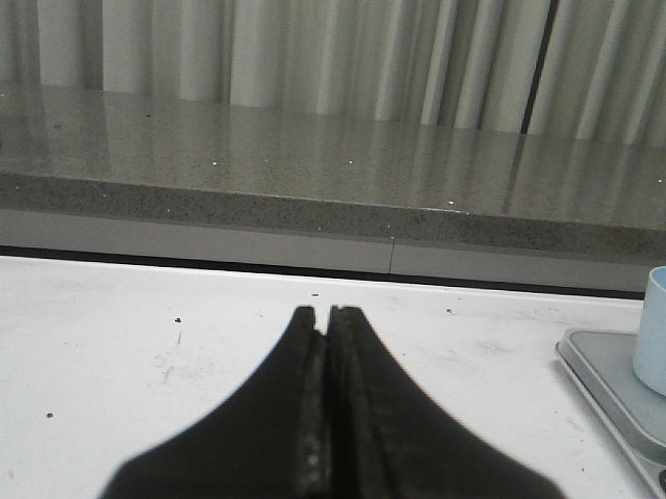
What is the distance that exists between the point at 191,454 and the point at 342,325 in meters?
0.053

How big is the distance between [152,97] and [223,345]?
819 mm

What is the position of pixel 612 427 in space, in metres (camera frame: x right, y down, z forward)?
(0.204, 0.147, 0.376)

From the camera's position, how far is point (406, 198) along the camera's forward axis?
0.605 metres

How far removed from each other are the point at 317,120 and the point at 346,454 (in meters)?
1.033

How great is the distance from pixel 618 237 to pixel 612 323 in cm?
10.0

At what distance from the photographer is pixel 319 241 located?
589 mm

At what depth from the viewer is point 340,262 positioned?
1.978 ft

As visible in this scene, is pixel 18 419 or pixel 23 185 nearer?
pixel 18 419

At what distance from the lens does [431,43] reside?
3.594ft

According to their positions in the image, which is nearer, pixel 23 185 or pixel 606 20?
pixel 23 185

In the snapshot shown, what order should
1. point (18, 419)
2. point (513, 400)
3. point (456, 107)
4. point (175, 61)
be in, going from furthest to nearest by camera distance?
point (456, 107) > point (175, 61) > point (513, 400) > point (18, 419)

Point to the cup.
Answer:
[652, 327]

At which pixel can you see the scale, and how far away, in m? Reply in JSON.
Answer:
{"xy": [609, 379], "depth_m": 0.401}

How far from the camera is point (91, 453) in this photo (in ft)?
1.077

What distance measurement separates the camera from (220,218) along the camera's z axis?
570 millimetres

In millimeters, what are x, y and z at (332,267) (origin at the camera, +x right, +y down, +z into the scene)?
(-1, 49, 607)

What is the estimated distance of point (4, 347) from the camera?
1.375 feet

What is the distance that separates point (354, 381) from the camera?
87 millimetres
